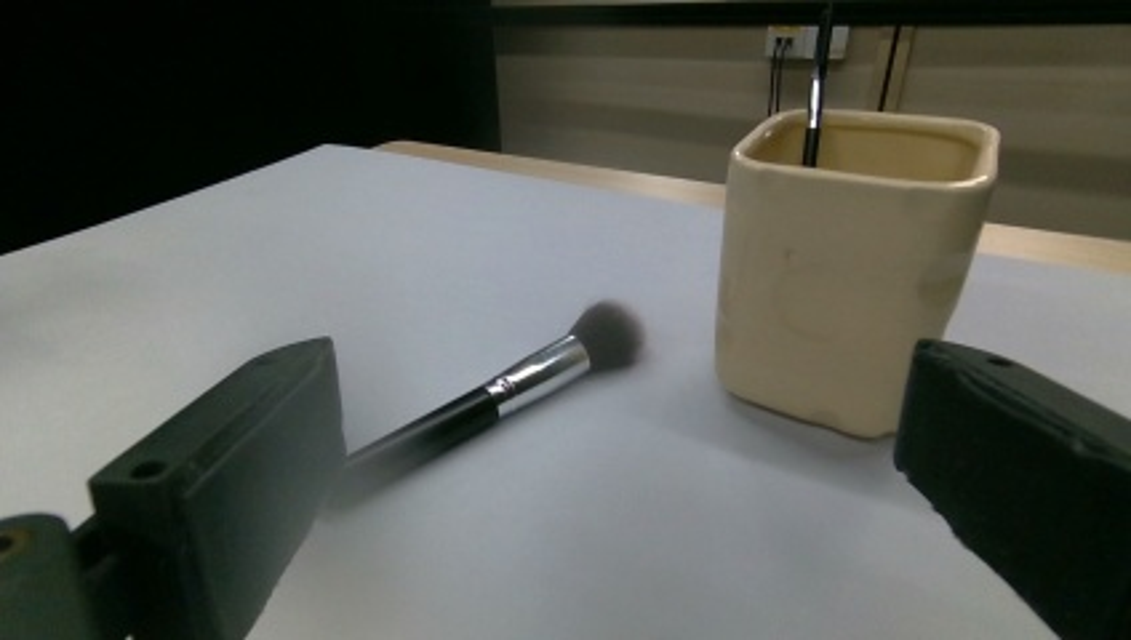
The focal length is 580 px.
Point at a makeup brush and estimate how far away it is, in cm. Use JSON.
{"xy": [598, 348], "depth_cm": 27.5}
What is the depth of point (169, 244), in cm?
46.5
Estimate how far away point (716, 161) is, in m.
1.556
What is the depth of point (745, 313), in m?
0.227
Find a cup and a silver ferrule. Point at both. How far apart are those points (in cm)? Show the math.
Cup: at (849, 233), depth ~ 18.7 cm
Silver ferrule: at (556, 366), depth ~ 26.7 cm
Difference across the image ~ 10.8 cm
Depth difference = 26.7 - 18.7 = 8.0 cm
Straight-line distance = sqrt(difference across the image**2 + depth difference**2) = sqrt(10.8**2 + 8.0**2) = 13.4 cm
